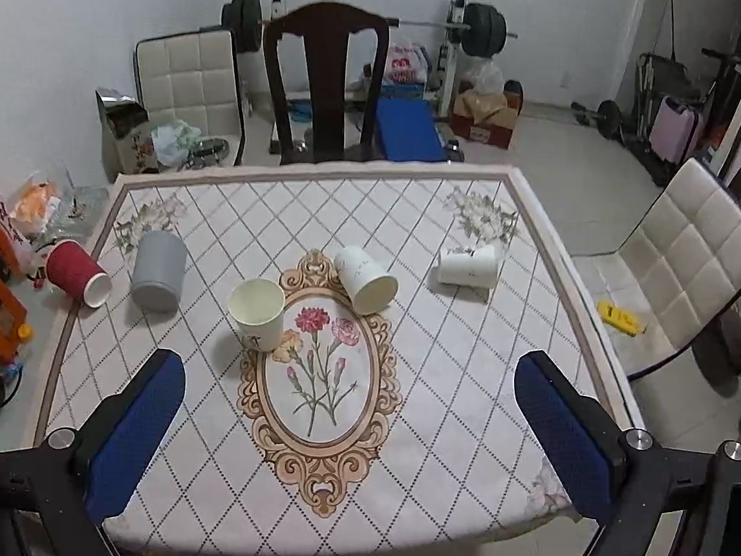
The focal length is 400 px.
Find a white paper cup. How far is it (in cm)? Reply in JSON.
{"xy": [371, 289], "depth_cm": 54.4}
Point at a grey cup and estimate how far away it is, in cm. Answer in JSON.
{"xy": [159, 270], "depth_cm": 52.9}
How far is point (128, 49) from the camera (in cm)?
120.7
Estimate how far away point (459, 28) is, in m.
1.900
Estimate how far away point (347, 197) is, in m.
0.759
